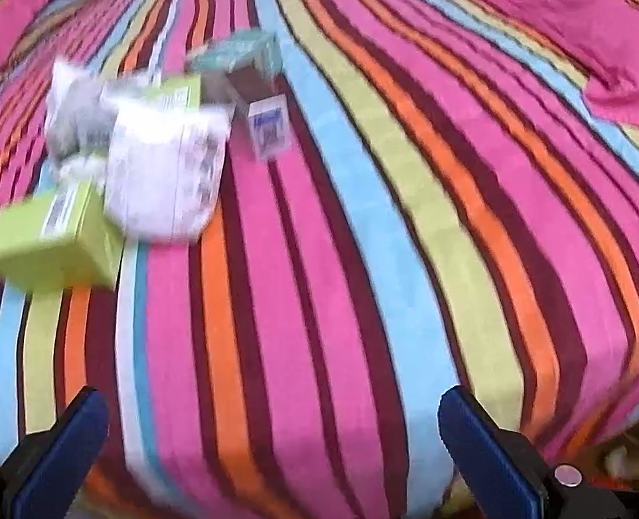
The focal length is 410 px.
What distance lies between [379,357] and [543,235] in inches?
5.33

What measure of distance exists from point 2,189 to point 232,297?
33.1cm

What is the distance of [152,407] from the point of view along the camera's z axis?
0.651 ft

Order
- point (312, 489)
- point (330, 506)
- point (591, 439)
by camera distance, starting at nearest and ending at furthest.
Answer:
point (312, 489), point (330, 506), point (591, 439)

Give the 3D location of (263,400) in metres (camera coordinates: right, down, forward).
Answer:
(-0.028, 0.072, 0.198)

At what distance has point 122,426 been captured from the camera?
19.4cm

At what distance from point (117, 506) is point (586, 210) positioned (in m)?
0.375

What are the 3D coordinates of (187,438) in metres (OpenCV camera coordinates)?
(-0.068, 0.094, 0.190)

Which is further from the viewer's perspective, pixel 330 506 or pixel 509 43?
pixel 509 43

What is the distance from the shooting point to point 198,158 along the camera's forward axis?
239 mm

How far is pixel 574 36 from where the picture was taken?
1.241 ft

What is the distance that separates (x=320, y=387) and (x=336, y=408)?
0.046 ft

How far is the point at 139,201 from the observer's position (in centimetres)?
23.2

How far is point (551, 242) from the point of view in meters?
0.232

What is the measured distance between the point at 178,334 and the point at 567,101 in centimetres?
39.5

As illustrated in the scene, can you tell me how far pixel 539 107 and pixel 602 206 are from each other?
12.4 cm

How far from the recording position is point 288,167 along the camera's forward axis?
0.966 feet

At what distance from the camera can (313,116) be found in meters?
0.332

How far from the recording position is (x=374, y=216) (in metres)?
0.257

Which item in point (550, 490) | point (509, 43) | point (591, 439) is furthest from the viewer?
point (509, 43)

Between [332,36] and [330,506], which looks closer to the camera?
[330,506]

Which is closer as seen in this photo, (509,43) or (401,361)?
(401,361)

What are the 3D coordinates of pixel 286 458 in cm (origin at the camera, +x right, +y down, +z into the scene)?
(-1.5, 10.0, 18.7)
